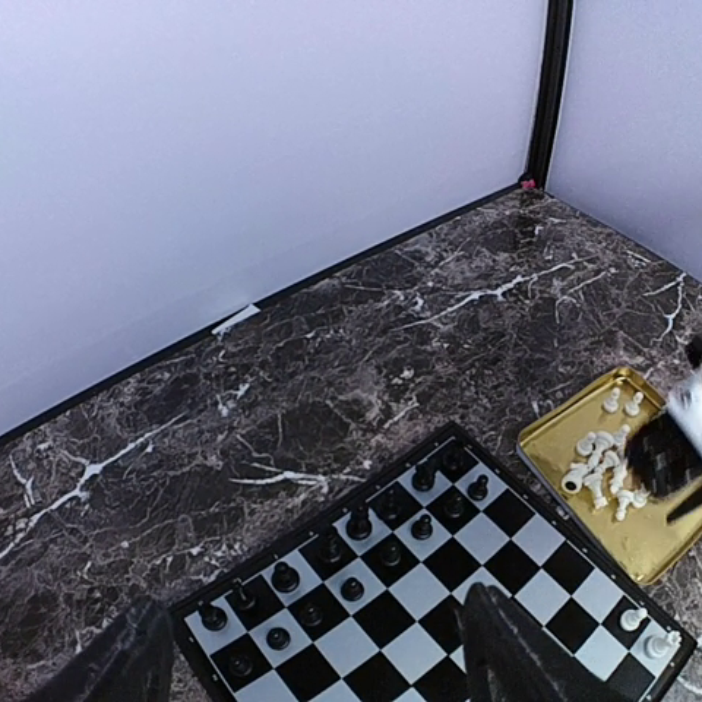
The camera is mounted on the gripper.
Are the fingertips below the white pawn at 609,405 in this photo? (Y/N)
Y
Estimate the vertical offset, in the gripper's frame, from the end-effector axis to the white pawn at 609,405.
128 millimeters down
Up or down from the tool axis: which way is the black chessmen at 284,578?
down
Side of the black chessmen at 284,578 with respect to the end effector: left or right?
left
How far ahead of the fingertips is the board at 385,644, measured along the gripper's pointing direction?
about 124 millimeters
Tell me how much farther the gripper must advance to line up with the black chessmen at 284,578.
about 164 millimeters
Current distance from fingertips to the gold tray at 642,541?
about 370 millimeters
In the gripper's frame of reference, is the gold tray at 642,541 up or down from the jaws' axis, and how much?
185 millimeters down
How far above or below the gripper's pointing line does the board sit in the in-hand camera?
205 millimeters down
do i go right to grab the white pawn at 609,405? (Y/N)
Y
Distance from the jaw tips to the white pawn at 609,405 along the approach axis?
about 300 millimeters
